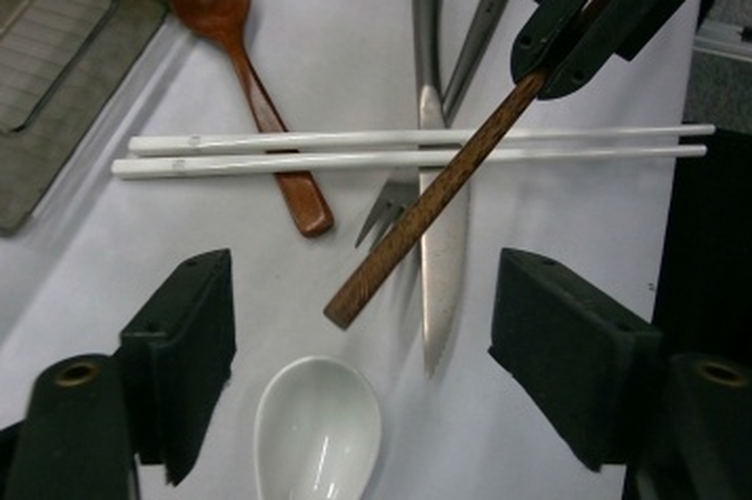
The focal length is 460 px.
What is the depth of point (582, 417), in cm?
7.3
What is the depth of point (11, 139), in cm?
18.0
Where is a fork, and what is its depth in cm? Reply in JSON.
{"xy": [387, 211], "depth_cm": 19.7}
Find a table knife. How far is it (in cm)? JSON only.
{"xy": [444, 248], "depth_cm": 17.5}
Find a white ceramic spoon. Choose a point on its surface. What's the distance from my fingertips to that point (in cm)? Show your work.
Where the fingertips would meet: at (366, 278), depth ≈ 11.4 cm
White ceramic spoon: at (322, 427), depth ≈ 15.7 cm
Ahead = object depth - fingertip depth = 15.7 - 11.4 = 4.3 cm
Right of the fingertips ≈ -1.1 cm
Down from the fingertips ≈ 5.4 cm
Total distance = √(ahead² + right² + down²) = √(4.3² + (-1.1)² + 5.4²) = 7.0 cm
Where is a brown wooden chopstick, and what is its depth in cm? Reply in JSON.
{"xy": [429, 202], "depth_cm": 11.1}
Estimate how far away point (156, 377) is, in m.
0.064
